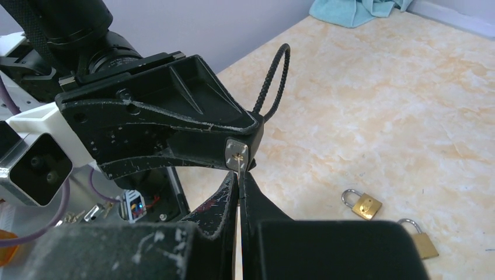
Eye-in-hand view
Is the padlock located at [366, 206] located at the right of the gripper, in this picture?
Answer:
Yes.
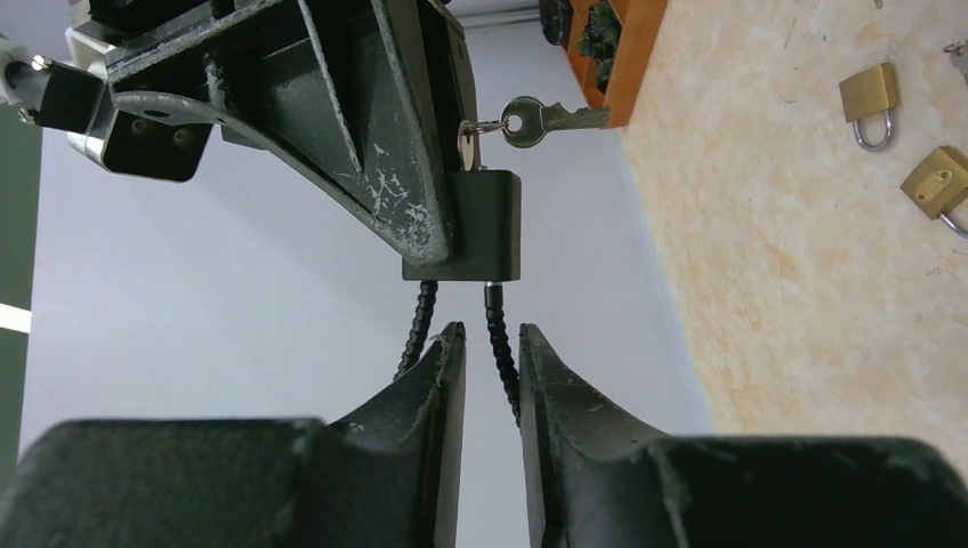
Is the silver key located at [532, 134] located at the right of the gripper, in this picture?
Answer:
Yes.
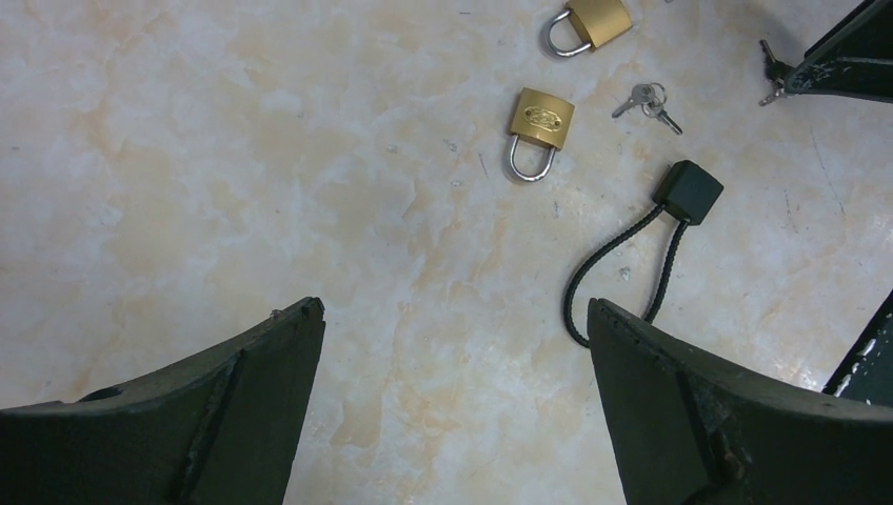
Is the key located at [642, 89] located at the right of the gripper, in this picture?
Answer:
Yes.
